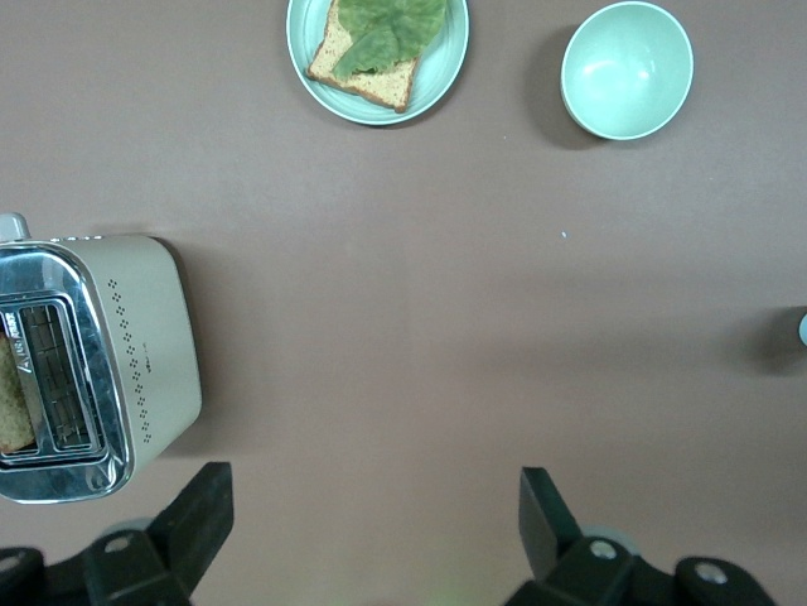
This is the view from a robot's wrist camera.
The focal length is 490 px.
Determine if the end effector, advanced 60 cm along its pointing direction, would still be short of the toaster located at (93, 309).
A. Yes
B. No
B. No
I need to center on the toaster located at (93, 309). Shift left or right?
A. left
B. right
A. left
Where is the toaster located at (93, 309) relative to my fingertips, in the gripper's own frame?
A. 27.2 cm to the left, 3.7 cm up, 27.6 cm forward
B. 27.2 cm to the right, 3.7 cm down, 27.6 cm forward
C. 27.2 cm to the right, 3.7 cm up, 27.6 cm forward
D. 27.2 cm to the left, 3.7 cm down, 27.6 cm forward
A. 27.2 cm to the left, 3.7 cm up, 27.6 cm forward
